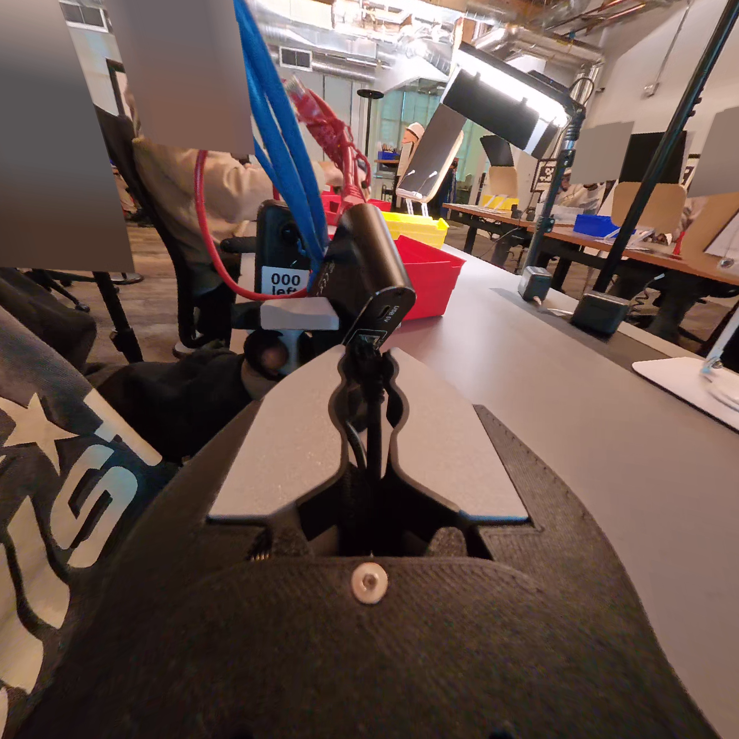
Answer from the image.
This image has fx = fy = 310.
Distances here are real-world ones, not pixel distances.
The estimated distance from pixel (556, 375) to pixel (50, 305) is 57.2 centimeters.
The estimated distance from pixel (416, 576) to pixel (27, 545) is 20.9 centimeters.
The estimated distance from pixel (336, 280) to pixel (499, 423) is 9.3 centimeters.
From the viewpoint of this photo, pixel (564, 458) is 30.3 centimeters away.
Of pixel (336, 280) and pixel (50, 305), nearest the camera position is pixel (336, 280).
Looking through the camera, pixel (27, 545) is about 15.2 centimeters away.
Taking pixel (499, 423) as the reference, pixel (556, 375) is farther away by 34.8 centimeters.
Seen from the camera, pixel (416, 576) lies at a depth of 5.1 centimeters.
